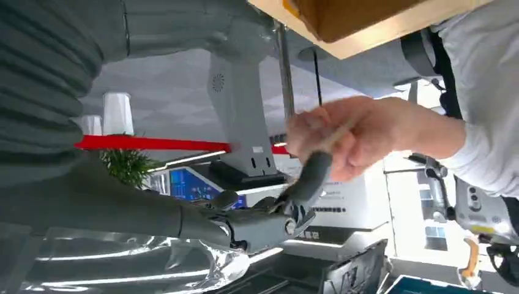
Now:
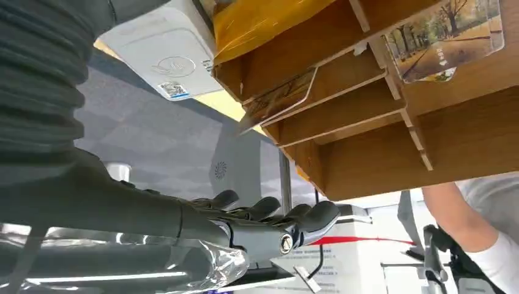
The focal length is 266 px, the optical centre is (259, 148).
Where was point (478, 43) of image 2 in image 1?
out of view
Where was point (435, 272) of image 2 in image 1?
[435, 169]
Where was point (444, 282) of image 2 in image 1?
[443, 177]
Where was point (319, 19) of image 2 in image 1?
out of view
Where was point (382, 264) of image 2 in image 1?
[385, 172]
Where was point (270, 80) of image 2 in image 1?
out of view
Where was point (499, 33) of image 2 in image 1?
out of view
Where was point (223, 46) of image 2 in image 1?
out of view
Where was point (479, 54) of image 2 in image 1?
out of view
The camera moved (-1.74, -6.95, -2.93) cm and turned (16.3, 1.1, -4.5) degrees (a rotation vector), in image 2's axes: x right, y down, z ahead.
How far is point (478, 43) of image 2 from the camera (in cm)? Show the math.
Same point in image 1: out of view, so can't triangulate
Depth: about 16.5 cm
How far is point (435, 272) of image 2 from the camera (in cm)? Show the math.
Same point in image 1: (435, 169)
Lens distortion: small
Without the rotation = (435, 169) rotated by (-16.3, -1.1, 4.5) degrees = (435, 263)
Disparity in y = 263 - 272 = -9 px, too small to triangulate
Depth: about 167.2 cm
